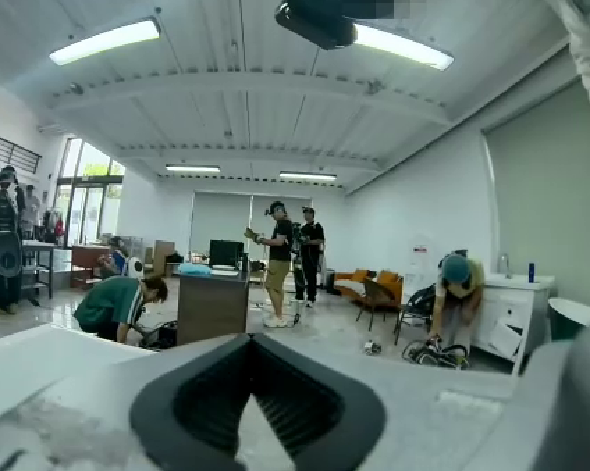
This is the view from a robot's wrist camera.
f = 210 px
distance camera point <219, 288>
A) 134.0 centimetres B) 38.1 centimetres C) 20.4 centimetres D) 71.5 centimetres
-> A) 134.0 centimetres
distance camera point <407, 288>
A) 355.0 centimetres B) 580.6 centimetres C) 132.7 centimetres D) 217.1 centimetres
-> A) 355.0 centimetres
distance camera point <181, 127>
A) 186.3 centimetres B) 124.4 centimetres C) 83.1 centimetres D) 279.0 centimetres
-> D) 279.0 centimetres
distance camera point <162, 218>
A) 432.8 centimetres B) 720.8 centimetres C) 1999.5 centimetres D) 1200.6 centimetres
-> A) 432.8 centimetres
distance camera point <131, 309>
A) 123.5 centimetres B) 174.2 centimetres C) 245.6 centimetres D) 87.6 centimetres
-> A) 123.5 centimetres
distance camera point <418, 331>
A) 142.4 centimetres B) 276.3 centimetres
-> B) 276.3 centimetres
